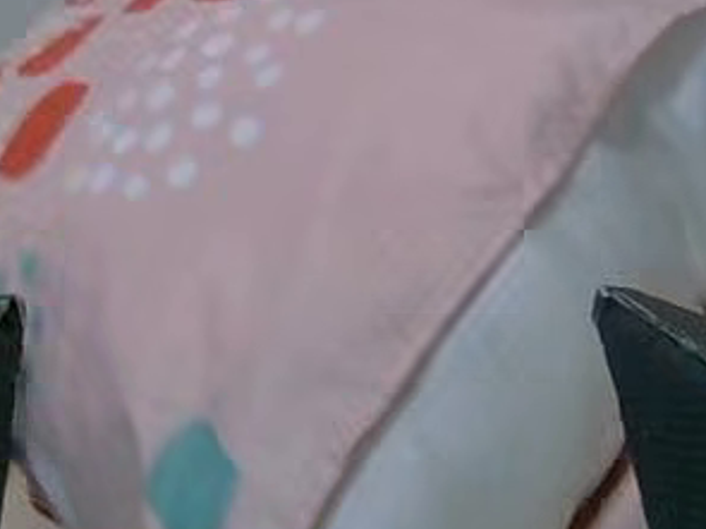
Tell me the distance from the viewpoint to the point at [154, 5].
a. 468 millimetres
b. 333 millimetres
a.
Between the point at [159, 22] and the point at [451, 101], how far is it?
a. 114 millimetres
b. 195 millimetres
b.
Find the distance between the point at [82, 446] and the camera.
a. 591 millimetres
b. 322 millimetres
b.
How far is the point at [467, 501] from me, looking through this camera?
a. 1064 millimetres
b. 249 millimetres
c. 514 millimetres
b.
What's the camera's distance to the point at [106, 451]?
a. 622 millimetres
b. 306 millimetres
b.
